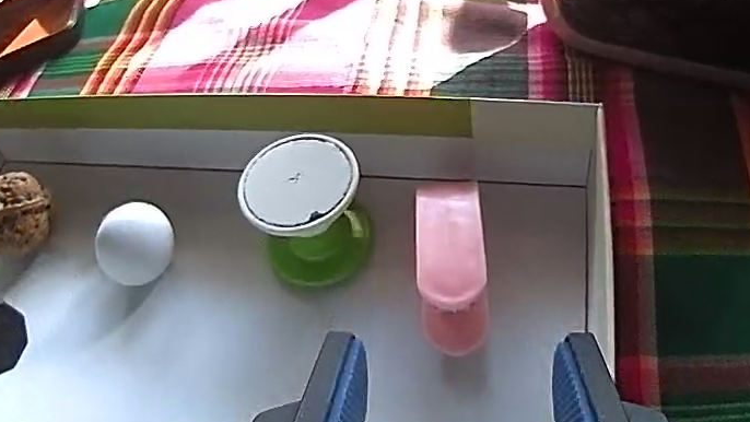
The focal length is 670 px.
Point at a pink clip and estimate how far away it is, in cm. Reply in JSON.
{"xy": [448, 212], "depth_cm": 17.8}
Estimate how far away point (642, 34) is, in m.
0.228
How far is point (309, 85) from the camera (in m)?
0.256
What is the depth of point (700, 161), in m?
0.218
